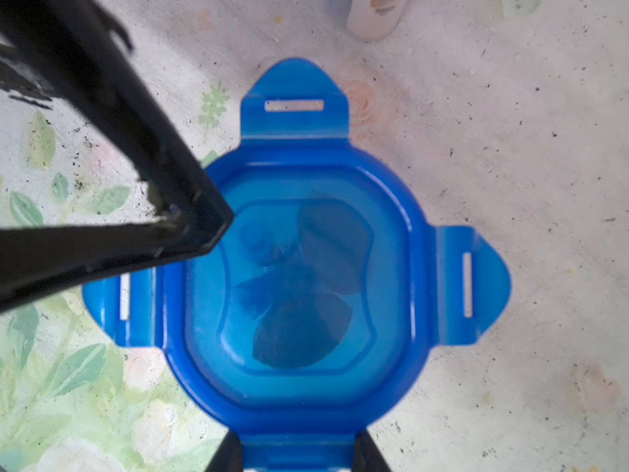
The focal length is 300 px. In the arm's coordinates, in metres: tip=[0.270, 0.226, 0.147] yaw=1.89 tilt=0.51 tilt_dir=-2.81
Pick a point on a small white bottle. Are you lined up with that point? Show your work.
Small white bottle: pixel (369, 9)
Where the gripper would land: (296, 430)
Offset right in the image ≈ 0.050 m
Offset up in the image ≈ 0.229 m
Image right, in the arm's axes = (cos(yaw), sin(yaw)) = (cos(1.89), sin(1.89)) = (-0.314, 0.949)
Image up, in the arm's axes = (-sin(yaw), cos(yaw)) = (-0.949, -0.314)
Move = offset right * image right + offset up * image up = 0.050 * (-0.314, 0.949) + 0.229 * (-0.949, -0.314) = (-0.233, -0.024) m
Goal = tip + move = (0.270, 0.226) + (-0.233, -0.024) = (0.037, 0.202) m
Distance to move = sqrt((-0.233)^2 + (-0.024)^2) = 0.234 m
Lined up (within 0.02 m)? 0.234 >= 0.02, so no
